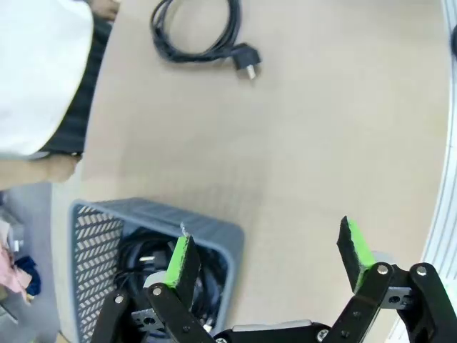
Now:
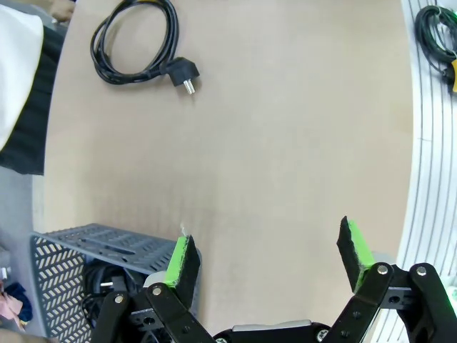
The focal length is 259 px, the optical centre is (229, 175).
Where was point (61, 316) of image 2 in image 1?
[91, 289]
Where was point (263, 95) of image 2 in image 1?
[320, 88]
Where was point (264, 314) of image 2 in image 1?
[299, 298]
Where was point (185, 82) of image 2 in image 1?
[248, 67]
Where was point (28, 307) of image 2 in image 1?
[37, 281]
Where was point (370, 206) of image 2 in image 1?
[406, 202]
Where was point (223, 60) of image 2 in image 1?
[283, 50]
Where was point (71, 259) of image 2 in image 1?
[109, 231]
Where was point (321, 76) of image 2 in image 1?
[373, 77]
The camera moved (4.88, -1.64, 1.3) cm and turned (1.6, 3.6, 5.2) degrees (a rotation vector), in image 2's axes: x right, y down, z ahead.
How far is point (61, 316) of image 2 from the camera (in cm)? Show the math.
In image 1: (91, 289)
Lens distortion: too large to triangulate
Depth ≈ 30.7 cm
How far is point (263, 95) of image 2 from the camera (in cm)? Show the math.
In image 1: (320, 88)
Lens distortion: too large to triangulate
Depth ≈ 32.8 cm
